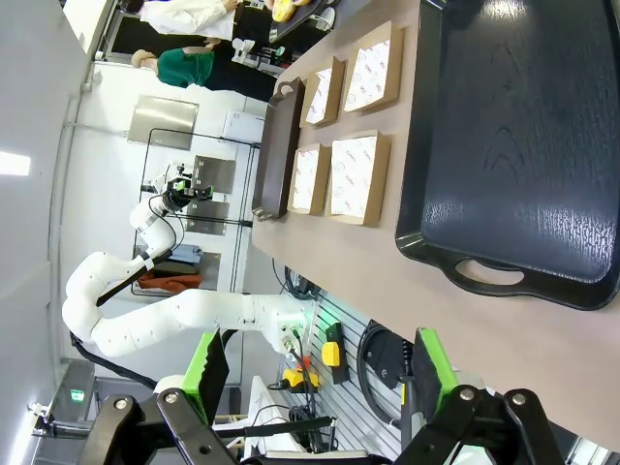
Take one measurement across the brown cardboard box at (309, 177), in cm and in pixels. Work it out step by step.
True size ≈ 14.5 cm
Edge pixels: (305, 213), (314, 145)
Size in pixels = √((314 − 305)² + (213 − 145)²) = 69 px
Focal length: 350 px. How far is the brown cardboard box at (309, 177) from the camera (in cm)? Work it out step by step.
Distance = focal length × true size ÷ size in pixels = 350 × 14.5 ÷ 69 = 73.6 cm
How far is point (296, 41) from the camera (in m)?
2.249
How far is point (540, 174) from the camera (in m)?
0.276
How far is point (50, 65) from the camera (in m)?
2.148
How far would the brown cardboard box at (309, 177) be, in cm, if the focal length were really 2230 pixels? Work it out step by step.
Distance = focal length × true size ÷ size in pixels = 2230 × 14.5 ÷ 69 = 468.6 cm
